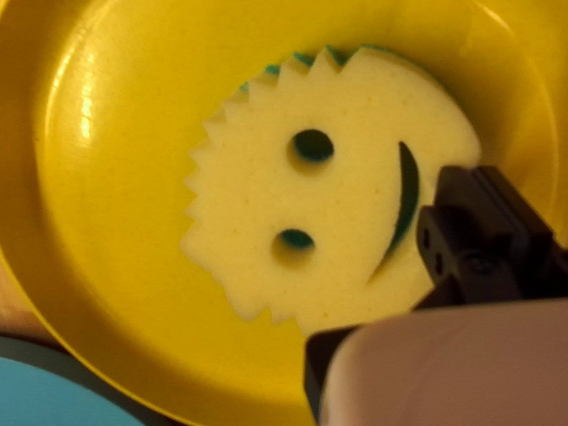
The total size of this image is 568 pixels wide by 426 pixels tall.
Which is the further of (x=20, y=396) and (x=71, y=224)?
(x=20, y=396)

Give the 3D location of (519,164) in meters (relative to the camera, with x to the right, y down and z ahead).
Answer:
(0.091, -0.019, 0.192)

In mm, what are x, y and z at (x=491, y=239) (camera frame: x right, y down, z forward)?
(49, 6, 118)

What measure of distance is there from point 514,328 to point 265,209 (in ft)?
0.335

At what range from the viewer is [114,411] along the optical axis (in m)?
0.282

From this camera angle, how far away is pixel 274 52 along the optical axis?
0.595ft

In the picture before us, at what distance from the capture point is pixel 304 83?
0.153m

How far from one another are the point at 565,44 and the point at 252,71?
0.108 metres

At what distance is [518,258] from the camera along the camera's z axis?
119 millimetres

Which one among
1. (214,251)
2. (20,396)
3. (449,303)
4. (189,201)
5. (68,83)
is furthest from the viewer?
(20,396)

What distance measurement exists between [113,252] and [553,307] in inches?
7.64

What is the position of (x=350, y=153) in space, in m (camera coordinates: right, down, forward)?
(0.022, -0.019, 0.159)

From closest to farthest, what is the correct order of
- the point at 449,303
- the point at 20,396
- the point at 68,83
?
the point at 449,303
the point at 68,83
the point at 20,396

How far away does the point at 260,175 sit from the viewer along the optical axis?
16.4 cm

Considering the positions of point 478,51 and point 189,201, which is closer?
point 478,51

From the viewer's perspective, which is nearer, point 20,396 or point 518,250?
point 518,250

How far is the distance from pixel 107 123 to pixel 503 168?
0.160 meters

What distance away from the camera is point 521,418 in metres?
0.063

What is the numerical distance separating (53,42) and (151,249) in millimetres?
96

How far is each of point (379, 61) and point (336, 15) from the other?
0.036m

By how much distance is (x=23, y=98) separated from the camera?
18.9cm

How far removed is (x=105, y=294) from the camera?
241mm

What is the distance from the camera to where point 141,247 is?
0.226 meters
